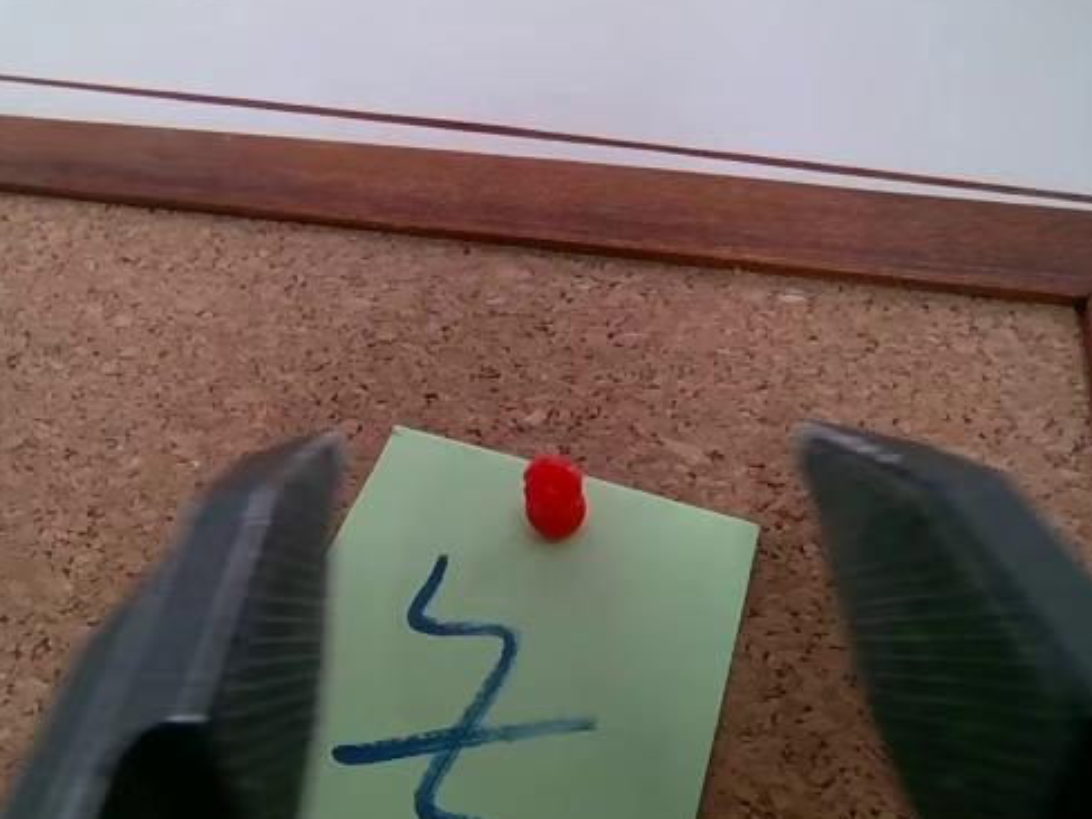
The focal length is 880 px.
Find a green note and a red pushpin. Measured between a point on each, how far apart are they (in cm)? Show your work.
Green note: pixel (518, 744), depth ≈ 10.0 cm
Red pushpin: pixel (551, 495), depth ≈ 11.0 cm
Offset in the image plane ≈ 2.8 cm
Depth offset = 11.0 - 10.0 = 1.0 cm
Distance = √(offset in the image plane² + depth offset²) = √(2.8² + 1.0²) = 3.0 cm
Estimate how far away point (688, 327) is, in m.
0.13
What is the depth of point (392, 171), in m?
0.15
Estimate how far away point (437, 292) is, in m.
0.14
